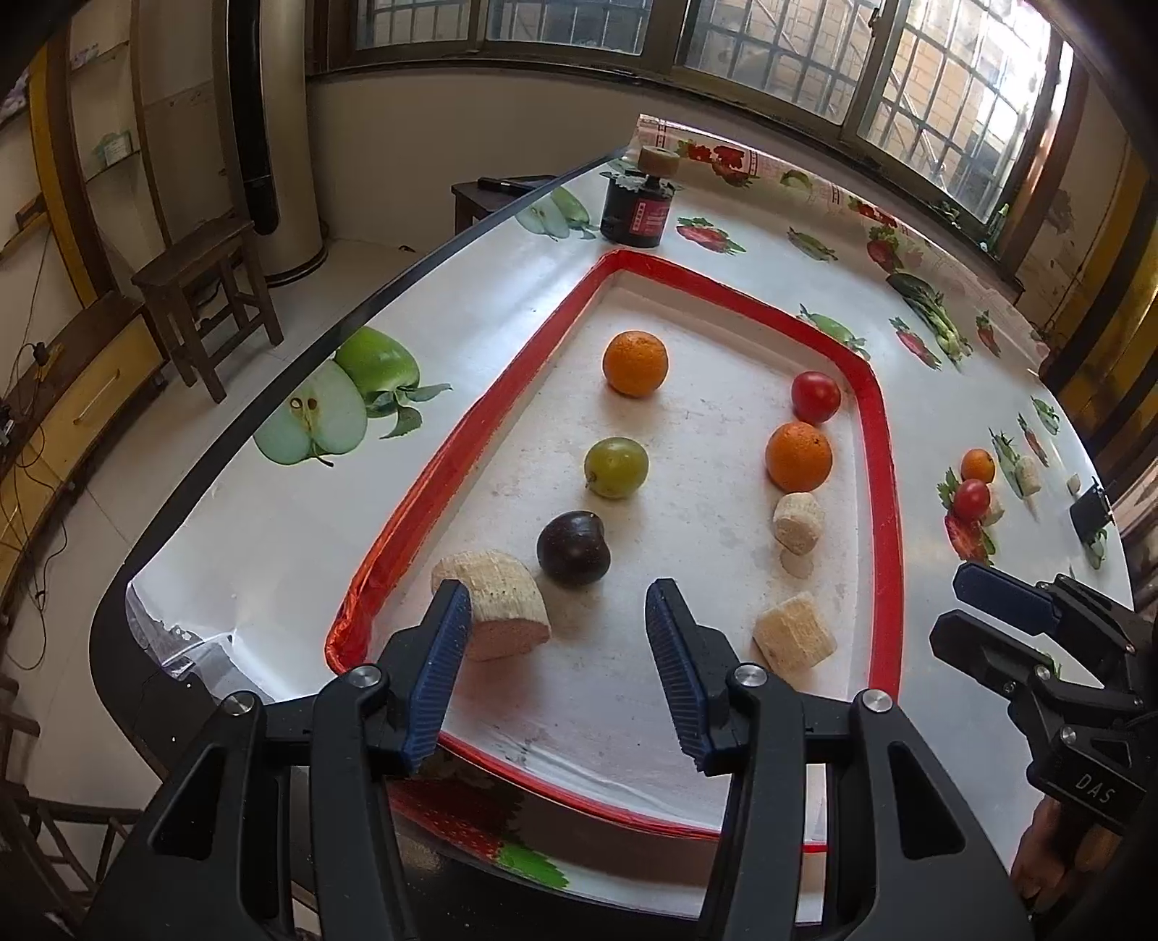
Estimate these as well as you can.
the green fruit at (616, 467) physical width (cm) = 3
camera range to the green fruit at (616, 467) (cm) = 18
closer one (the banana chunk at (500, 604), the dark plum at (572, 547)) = banana chunk
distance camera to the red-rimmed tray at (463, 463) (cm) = 18
